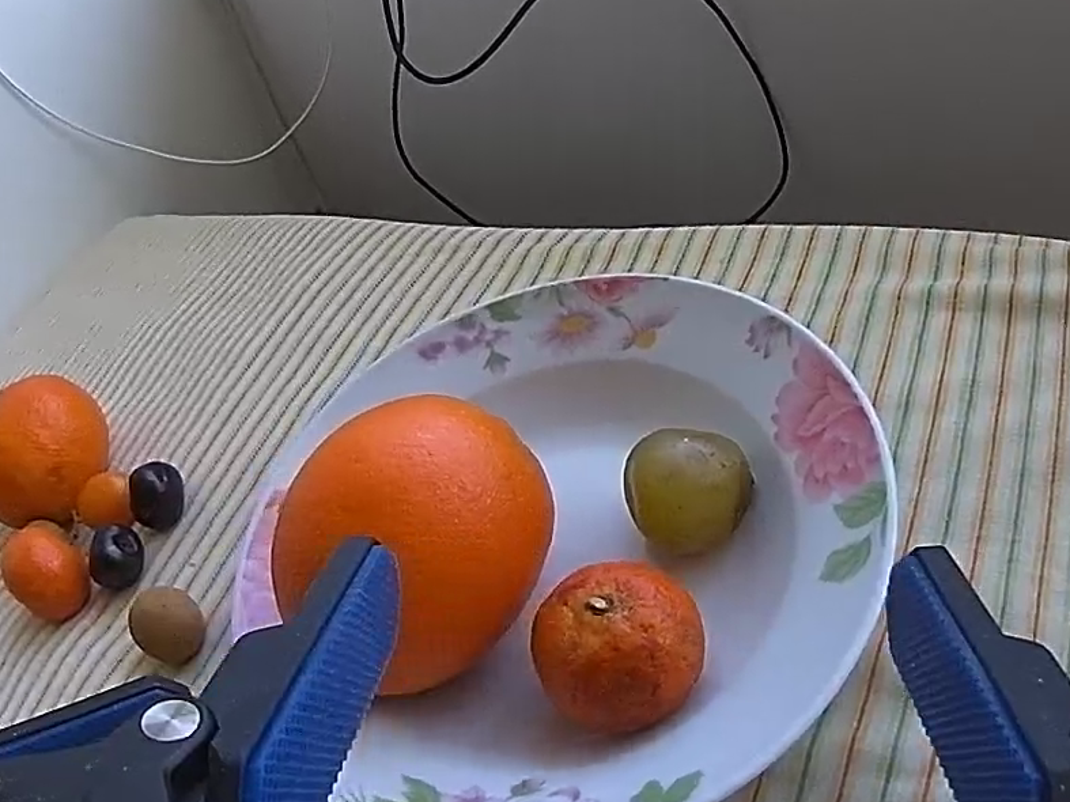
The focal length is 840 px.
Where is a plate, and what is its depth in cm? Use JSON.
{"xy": [468, 771], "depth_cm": 17.1}
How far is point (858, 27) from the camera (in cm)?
42.9
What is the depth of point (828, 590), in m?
0.178
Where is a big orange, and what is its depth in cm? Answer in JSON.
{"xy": [430, 476], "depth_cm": 17.8}
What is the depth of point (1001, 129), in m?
0.437
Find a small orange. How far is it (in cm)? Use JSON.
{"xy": [619, 635], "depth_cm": 16.9}
